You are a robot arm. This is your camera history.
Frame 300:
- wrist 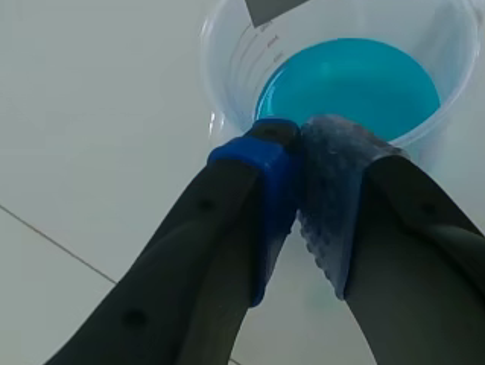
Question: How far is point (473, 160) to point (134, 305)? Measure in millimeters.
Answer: 225 mm or so.

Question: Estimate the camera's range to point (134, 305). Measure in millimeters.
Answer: Somewhere near 67 mm.

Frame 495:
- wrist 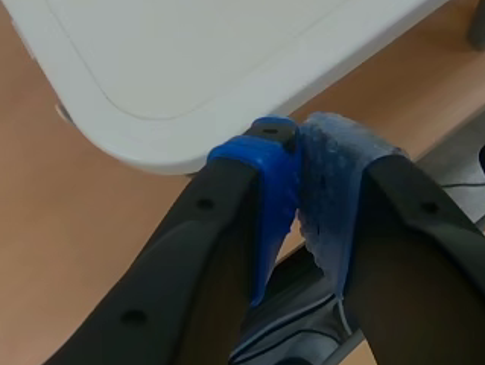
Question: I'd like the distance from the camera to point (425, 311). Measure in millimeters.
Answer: Approximately 86 mm.

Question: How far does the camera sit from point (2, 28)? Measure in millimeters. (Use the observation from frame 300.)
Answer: I'd say 352 mm.

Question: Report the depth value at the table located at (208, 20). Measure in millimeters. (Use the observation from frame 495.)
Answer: 298 mm or so.

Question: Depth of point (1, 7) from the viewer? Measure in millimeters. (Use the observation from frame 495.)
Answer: Maybe 591 mm.

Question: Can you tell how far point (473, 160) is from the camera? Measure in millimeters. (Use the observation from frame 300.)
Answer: Depth: 260 mm.

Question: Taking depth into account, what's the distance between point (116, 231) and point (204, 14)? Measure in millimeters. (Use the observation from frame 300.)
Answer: It's about 128 mm.

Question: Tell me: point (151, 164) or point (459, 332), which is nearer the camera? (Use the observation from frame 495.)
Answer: Point (459, 332) is the nearer one.

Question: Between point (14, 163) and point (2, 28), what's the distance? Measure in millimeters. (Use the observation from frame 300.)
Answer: Roughly 95 mm in a straight line.

